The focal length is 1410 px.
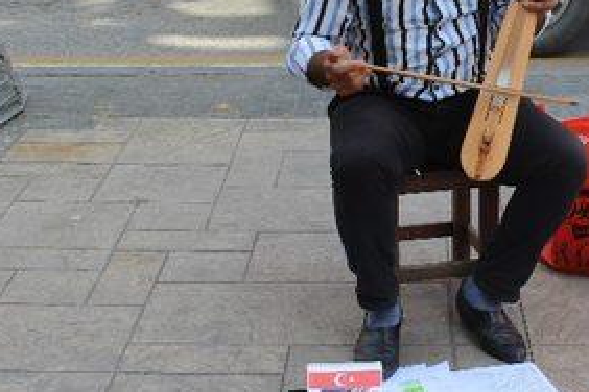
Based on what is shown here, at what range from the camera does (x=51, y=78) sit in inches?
261

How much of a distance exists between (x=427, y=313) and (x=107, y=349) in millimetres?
893

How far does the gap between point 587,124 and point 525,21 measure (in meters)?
0.51

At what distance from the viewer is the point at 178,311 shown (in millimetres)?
4000

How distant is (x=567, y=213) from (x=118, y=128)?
8.41 feet

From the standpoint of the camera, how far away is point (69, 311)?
4.01 m

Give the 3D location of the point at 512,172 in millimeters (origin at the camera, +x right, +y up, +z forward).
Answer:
(568, 62, 3634)

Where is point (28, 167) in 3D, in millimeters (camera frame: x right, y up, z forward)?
(-981, 106, 5280)

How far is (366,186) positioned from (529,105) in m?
0.54

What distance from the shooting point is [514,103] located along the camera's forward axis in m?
3.54

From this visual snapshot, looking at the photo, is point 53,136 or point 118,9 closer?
point 53,136

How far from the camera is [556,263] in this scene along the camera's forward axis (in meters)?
4.20

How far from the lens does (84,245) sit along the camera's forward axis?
14.8ft

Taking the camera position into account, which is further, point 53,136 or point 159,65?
point 159,65

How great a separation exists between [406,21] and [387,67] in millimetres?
140

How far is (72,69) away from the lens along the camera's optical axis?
688cm

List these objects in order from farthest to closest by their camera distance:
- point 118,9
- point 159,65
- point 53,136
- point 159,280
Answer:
point 118,9
point 159,65
point 53,136
point 159,280

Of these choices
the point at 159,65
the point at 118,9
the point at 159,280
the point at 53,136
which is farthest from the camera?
the point at 118,9

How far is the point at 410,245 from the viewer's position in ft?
14.7

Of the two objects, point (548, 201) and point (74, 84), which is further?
point (74, 84)

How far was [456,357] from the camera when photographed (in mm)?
3705

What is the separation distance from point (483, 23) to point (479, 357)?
0.89 meters

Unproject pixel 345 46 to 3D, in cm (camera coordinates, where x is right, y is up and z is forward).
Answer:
(13, 38, 361)
